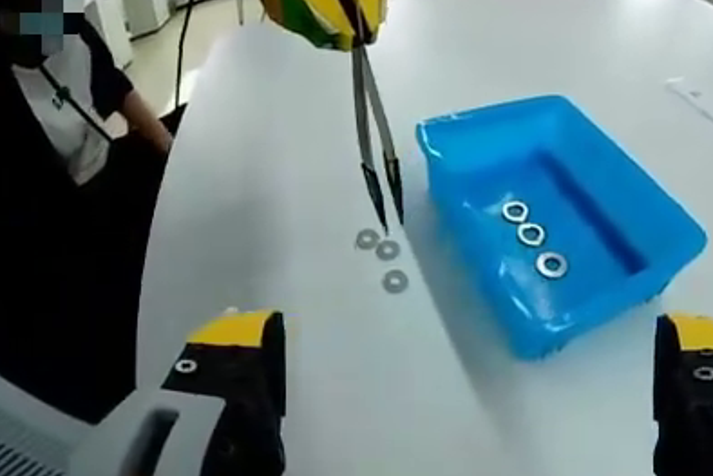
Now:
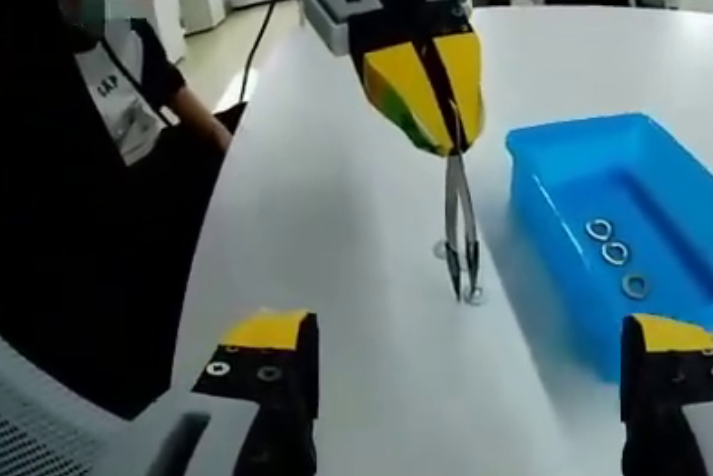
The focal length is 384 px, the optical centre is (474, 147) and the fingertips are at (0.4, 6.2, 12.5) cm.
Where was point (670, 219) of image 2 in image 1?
[589, 198]
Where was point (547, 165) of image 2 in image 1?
[462, 152]
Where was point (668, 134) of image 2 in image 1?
[584, 116]
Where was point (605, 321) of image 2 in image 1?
[519, 301]
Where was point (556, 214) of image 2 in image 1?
[472, 200]
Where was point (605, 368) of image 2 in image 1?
[520, 347]
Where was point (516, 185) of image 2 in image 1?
[432, 174]
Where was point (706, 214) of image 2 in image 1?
[623, 192]
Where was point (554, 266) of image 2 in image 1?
[470, 251]
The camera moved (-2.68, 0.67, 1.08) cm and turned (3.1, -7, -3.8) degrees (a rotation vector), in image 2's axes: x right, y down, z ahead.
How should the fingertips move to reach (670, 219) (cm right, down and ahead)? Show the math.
Same point in image 1: (589, 198)
Lens distortion: too large to triangulate
Estimated depth: about 24.9 cm
Right of the camera: about 14.2 cm
Down from the camera: about 5.3 cm
From the fingertips = (right, down, depth) - fingertips = (14.2, 5.3, 24.9) - (0.4, 6.2, 12.5) = (13.8, -0.9, 12.4) cm
Would closing now pinch that exact spot? no
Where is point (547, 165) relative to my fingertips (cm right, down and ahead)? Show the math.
Same point in image 1: (462, 152)
Lens distortion: small
Corrected for the turn = (462, 152) rotated by (-3.1, 7, 3.8) degrees = (508, 174)
Shift in x = 508 - 547 = -39 px
Pixels from centre = 508 - 474 = 34 px
Depth = (focal length * move right - pixels from centre * move ahead) / shift = (384 * (-2.68) - 34 * 1.08) / (-39) = (-1029.12 - 36.72) / (-39) = -1065.84 / (-39) = 27.3 cm
Right of the camera = (x - centre x) * depth / focal length = (547 - 474) * 27.3 / 384 = 5.2 cm
Down from the camera = (y - centre y) * depth / focal length = (165 - 147) * 27.3 / 384 = 1.3 cm
From the fingertips = (right, down, depth) - fingertips = (5.2, 1.3, 27.3) - (0.4, 6.2, 12.5) = (4.8, -4.9, 14.8) cm
Would closing now pinch that exact spot? no
